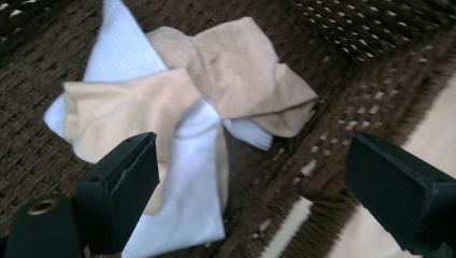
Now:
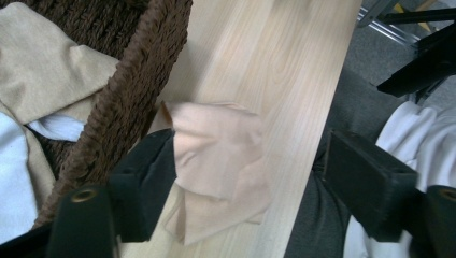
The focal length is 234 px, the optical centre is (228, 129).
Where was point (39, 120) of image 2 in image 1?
[231, 120]
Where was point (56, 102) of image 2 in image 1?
[254, 109]
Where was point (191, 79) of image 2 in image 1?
hidden
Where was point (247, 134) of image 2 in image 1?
hidden
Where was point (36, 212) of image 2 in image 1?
[217, 199]
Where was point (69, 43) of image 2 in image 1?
[277, 60]
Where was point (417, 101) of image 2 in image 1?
out of view
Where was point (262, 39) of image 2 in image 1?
hidden
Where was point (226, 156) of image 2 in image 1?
hidden
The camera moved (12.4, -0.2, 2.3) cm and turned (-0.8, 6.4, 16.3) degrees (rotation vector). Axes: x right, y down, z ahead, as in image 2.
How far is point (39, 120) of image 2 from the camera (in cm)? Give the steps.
Match in image 1: (231, 120)
Lens distortion: small
Corrected for the turn = (231, 120) rotated by (0.8, -6.4, -16.3) degrees = (202, 120)
Parallax in x = 202 - 39 = 163 px
Pixels from centre = 202 - 228 = -26 px
Depth = (focal length * move right - pixels from centre * move ahead) / parallax = (234 * 12.4 - (-26) * 2.3) / 163 = (2901.6 - (-59.8)) / 163 = 2961.4 / 163 = 18.2 cm
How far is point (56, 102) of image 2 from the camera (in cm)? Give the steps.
Match in image 1: (254, 109)
Lens distortion: small
Corrected for the turn = (254, 109) rotated by (0.8, -6.4, -16.3) degrees = (221, 103)
Parallax in x = 221 - 56 = 165 px
Pixels from centre = 221 - 228 = -7 px
Depth = (focal length * move right - pixels from centre * move ahead) / parallax = (234 * 12.4 - (-7) * 2.3) / 165 = (2901.6 - (-16.1)) / 165 = 2917.7 / 165 = 17.7 cm
